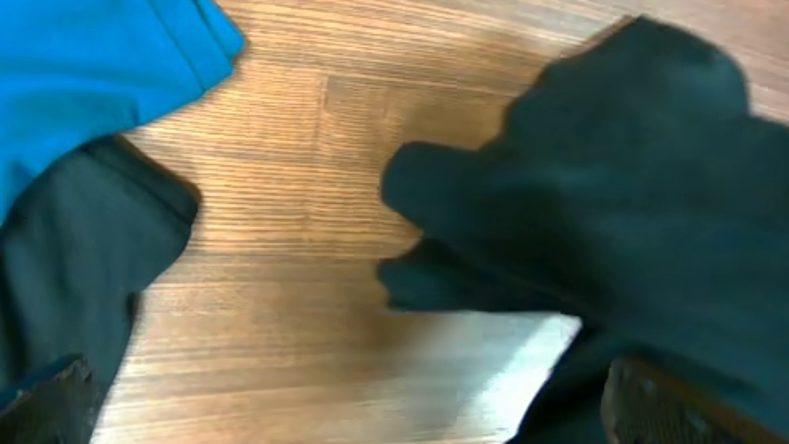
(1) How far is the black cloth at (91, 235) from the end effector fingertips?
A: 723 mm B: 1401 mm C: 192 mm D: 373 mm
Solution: C
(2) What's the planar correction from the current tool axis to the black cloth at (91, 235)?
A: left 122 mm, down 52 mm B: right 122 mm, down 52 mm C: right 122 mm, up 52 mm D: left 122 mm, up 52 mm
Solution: A
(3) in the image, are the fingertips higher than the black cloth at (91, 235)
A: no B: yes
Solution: A
